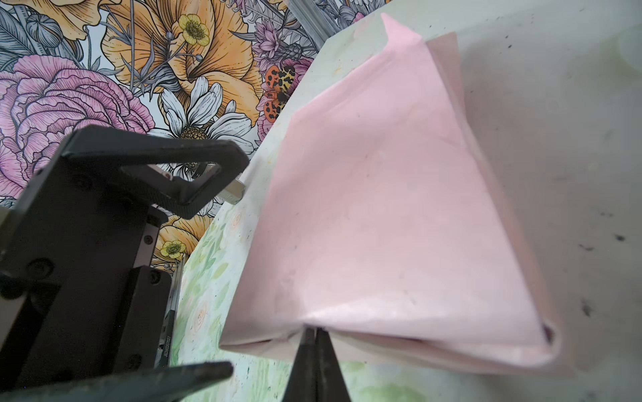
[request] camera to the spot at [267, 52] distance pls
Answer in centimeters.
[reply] approx. 60.4 centimeters
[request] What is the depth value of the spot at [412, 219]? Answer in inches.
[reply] approx. 2.7 inches
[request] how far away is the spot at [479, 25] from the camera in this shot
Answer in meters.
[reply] approx. 0.205 meters
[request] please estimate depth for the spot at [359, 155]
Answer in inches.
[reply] approx. 4.0 inches
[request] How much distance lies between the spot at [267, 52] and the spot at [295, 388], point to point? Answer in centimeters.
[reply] approx. 71.3 centimeters
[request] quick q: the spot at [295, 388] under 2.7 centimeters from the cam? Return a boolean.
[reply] false
